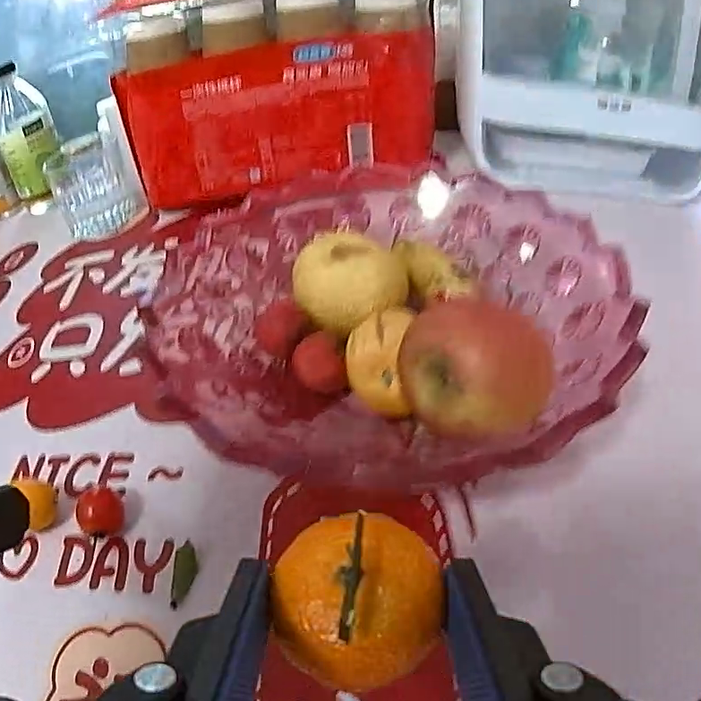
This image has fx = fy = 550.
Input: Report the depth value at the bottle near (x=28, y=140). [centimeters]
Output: 47.6 cm
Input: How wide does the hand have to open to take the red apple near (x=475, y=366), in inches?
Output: 2.7 in
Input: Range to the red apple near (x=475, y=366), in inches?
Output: 8.5 in
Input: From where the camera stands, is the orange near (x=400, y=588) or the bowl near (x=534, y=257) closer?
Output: the orange
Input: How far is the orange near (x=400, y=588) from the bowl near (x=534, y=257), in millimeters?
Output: 285 mm
